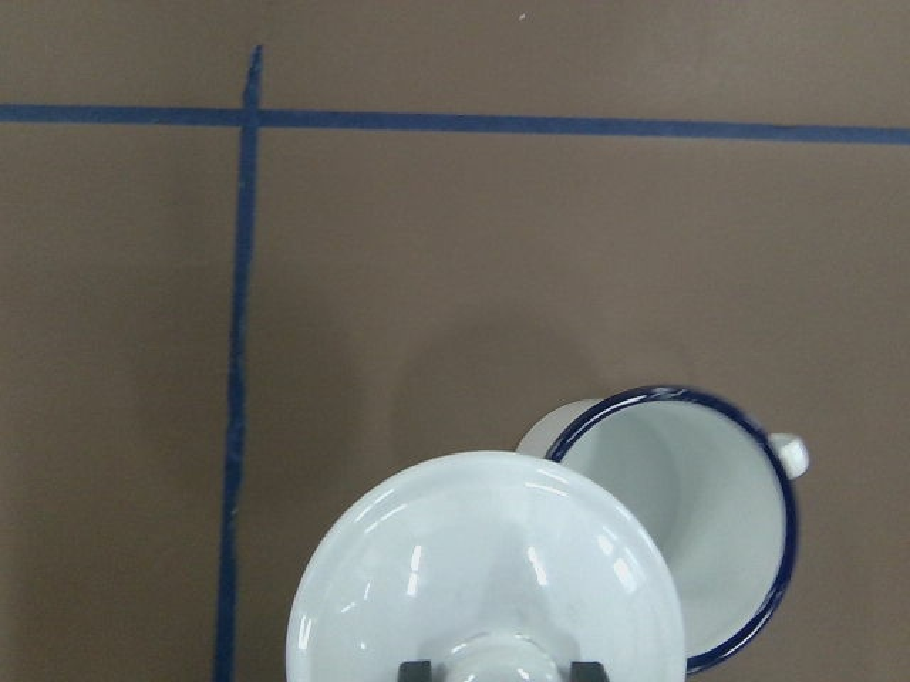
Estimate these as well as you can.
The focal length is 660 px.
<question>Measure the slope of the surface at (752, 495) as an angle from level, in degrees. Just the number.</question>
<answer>72</answer>
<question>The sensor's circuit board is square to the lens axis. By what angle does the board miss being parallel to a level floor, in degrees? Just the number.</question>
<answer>6</answer>
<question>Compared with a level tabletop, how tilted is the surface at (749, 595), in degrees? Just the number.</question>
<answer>78</answer>
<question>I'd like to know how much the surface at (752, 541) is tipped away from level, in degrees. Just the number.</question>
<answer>75</answer>
